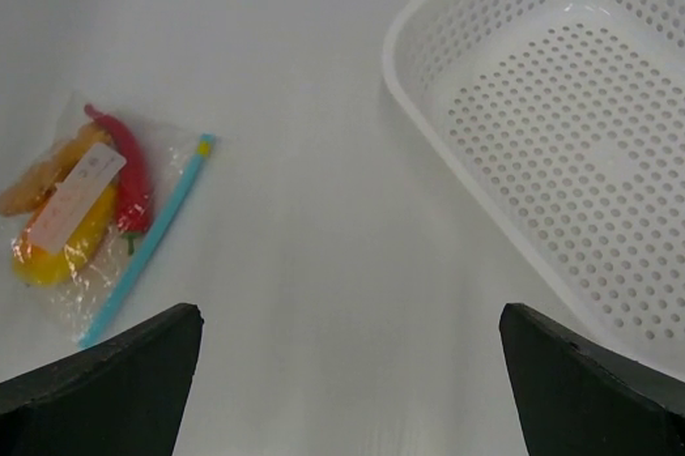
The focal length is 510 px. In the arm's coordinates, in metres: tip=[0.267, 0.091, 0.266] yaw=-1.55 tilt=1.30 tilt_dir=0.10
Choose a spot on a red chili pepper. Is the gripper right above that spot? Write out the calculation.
Red chili pepper: at (133, 211)
Where the gripper would land: (439, 407)
Error right in the picture ≈ -0.271 m
Error up in the picture ≈ 0.180 m
Picture right, in the arm's axes = (cos(yaw), sin(yaw)) = (cos(-1.55), sin(-1.55)) = (0.021, -1.000)
Picture up, in the arm's axes = (-sin(yaw), cos(yaw)) = (1.000, 0.021)
Move = error right × picture right + error up × picture up = -0.271 × (0.021, -1.000) + 0.180 × (1.000, 0.021) = (0.174, 0.275) m
New position = tip + move = (0.267, 0.091) + (0.174, 0.275) = (0.441, 0.366) m
Distance to move = √(0.174² + 0.275²) = 0.325 m
Lined up (within 0.02 m)? 0.325 ≥ 0.02, so no
